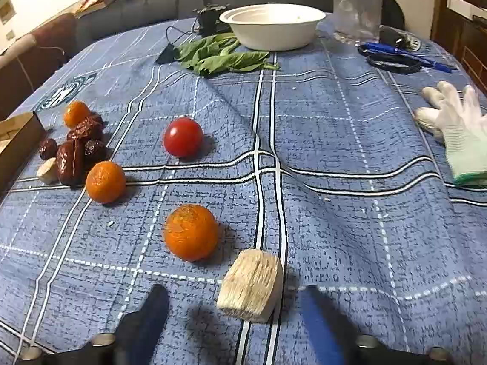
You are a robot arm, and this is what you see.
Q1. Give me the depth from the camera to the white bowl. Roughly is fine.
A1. 24 centimetres

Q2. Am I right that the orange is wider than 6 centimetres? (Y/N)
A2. N

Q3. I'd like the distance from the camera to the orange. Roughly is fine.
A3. 13 centimetres

